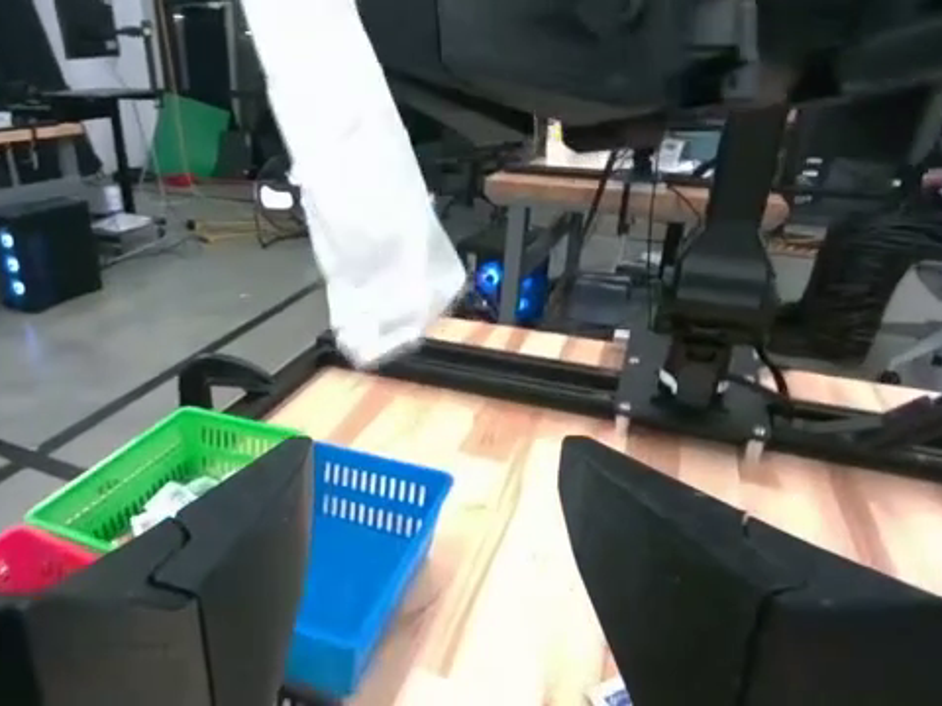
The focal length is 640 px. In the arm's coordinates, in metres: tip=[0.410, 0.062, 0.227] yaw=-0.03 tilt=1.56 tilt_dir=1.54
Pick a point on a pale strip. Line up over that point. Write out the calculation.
Pale strip: pixel (362, 197)
Spot straight below the gripper: below the image
Error right in the image ≈ -0.013 m
Error up in the image ≈ 0.017 m
Image right, in the arm's axes = (cos(yaw), sin(yaw)) = (cos(-0.03), sin(-0.03)) = (1.000, -0.030)
Image up, in the arm's axes = (-sin(yaw), cos(yaw)) = (0.030, 1.000)
Move = error right × image right + error up × image up = -0.013 × (1.000, -0.030) + 0.017 × (0.030, 1.000) = (-0.012, 0.017) m
Goal = tip + move = (0.410, 0.062) + (-0.012, 0.017) = (0.398, 0.079) m
Length of the move = √((-0.012)² + 0.017²) = 0.021 m
Lined up before moving (within 0.02 m)? 0.021 ≥ 0.02, so no
